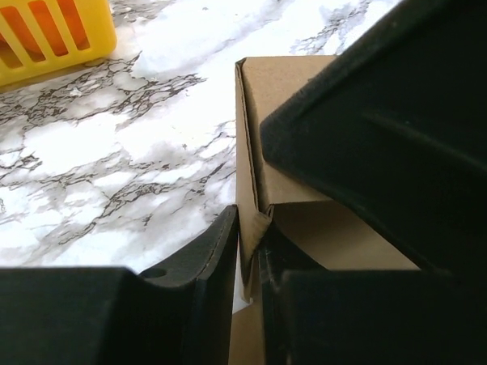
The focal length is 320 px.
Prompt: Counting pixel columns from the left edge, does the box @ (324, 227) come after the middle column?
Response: yes

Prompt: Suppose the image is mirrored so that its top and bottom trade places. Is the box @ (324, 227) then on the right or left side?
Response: right

